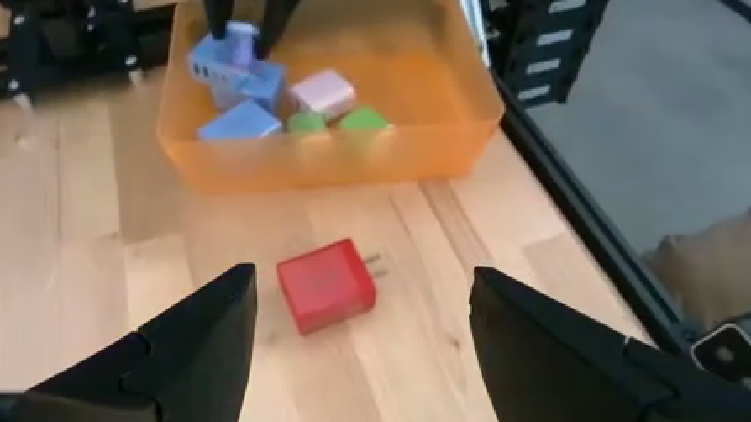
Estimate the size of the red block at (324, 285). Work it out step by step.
Actual span ≈ 5.6 cm
Opposite edges: (288, 300), (366, 270)
Span in pixels = √((366 - 288)² + (300 - 270)²) = 84 px
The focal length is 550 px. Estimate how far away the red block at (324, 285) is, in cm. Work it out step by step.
Distance = focal length · actual span / span in pixels = 550 · 5.6 / 84 = 36.7 cm
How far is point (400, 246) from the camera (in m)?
0.406
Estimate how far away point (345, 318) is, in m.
0.370
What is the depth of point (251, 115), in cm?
45.4
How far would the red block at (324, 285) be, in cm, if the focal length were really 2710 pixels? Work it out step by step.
Distance = focal length · actual span / span in pixels = 2710 · 5.6 / 84 = 180.7 cm
